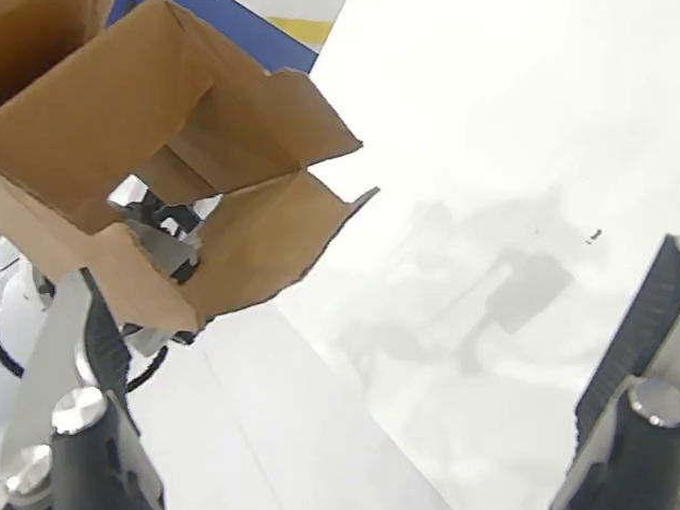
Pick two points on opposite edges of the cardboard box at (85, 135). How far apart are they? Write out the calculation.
True span ≈ 9.7 cm
Edges: (2, 232), (191, 14)
Apparent span = √((191 - 2)² + (232 - 14)²) = 289 px
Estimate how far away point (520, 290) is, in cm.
37.1
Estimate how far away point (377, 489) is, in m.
1.278
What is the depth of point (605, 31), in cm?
39.4
